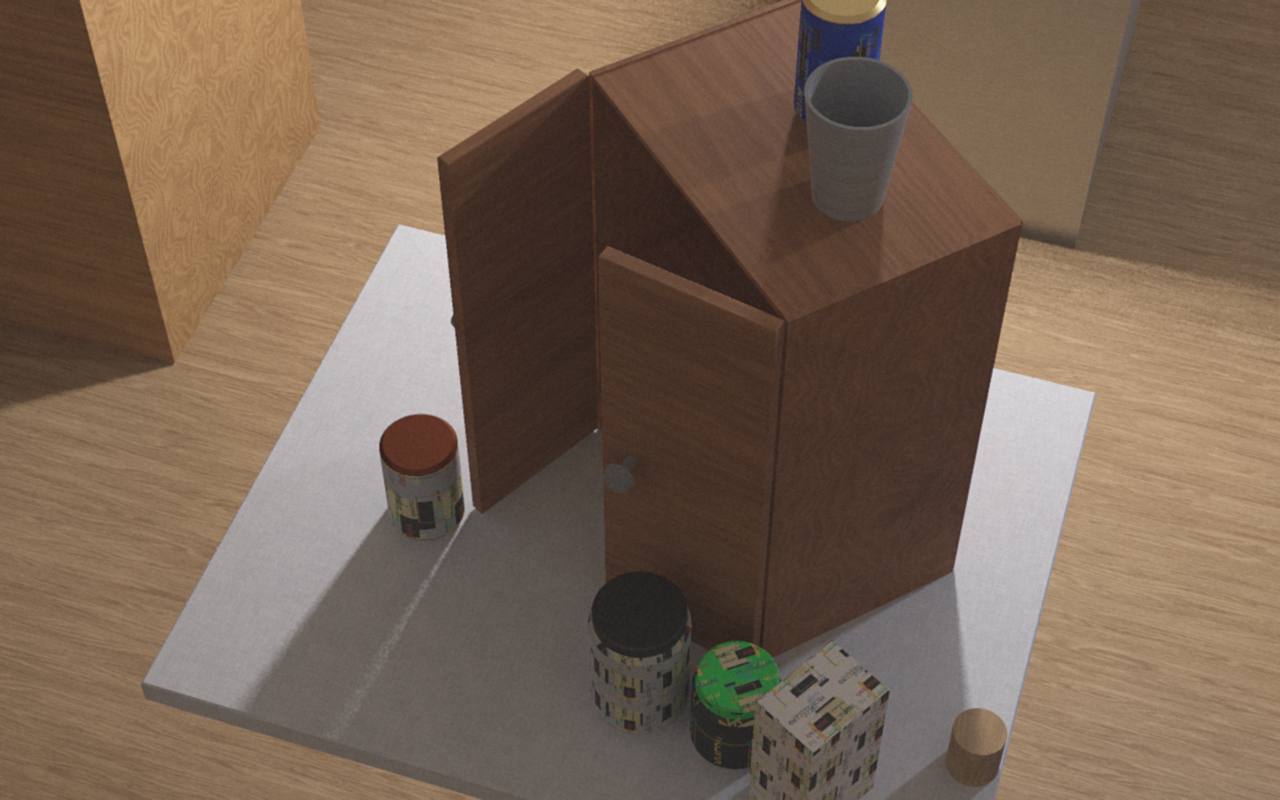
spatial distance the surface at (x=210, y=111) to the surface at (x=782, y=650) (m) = 1.4
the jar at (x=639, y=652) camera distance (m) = 1.8
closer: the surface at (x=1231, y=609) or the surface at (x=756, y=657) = surface at (x=756, y=657)
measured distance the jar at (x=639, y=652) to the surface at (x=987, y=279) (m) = 0.4
